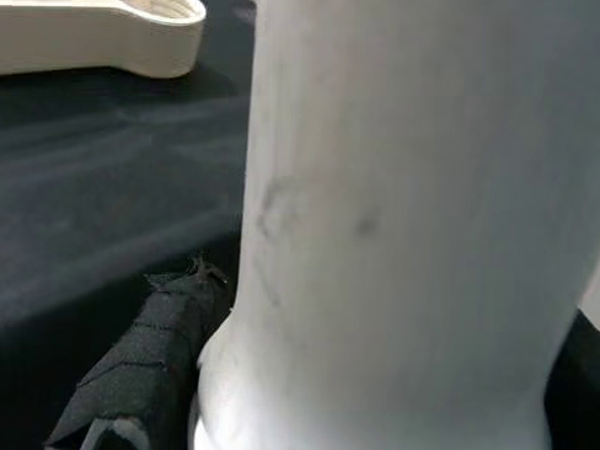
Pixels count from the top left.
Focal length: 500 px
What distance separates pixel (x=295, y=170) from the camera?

5.5 centimetres

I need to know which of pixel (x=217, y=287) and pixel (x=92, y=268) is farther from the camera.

pixel (x=92, y=268)

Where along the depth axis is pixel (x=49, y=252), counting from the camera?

20.5 centimetres

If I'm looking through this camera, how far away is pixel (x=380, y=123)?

4.8 centimetres

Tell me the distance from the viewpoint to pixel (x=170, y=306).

7.7 centimetres

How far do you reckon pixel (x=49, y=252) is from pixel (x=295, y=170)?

18.3 centimetres

